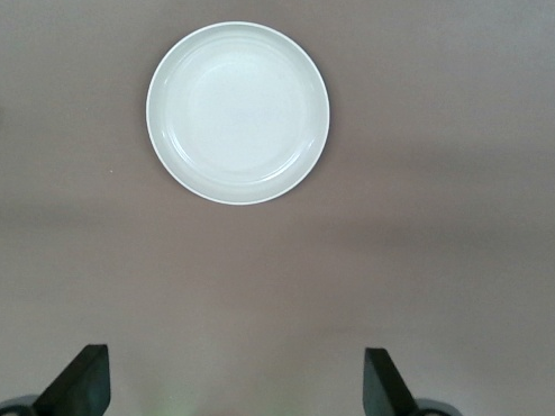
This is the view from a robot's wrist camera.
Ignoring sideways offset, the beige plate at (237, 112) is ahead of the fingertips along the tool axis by 33.8 centimetres.
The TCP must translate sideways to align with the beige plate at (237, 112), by 2.1 centimetres left.
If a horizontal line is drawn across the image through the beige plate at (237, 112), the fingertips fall below it.
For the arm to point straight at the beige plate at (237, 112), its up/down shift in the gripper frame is 11.8 centimetres up.
